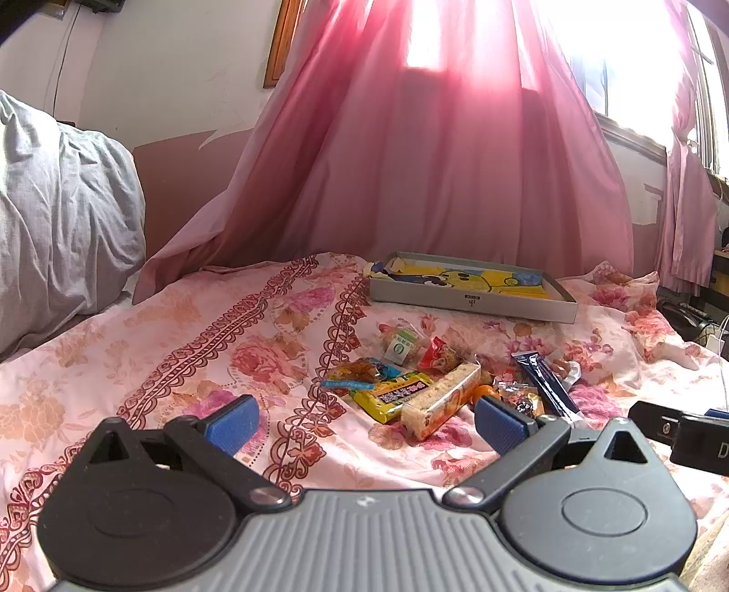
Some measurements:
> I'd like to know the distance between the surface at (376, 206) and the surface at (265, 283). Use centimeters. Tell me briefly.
The distance is about 36.3 centimetres.
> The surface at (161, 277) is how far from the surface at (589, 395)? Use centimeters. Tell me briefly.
Straight line: 76.2 centimetres.
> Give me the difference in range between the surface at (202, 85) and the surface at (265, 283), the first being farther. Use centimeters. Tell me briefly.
14.5 centimetres.
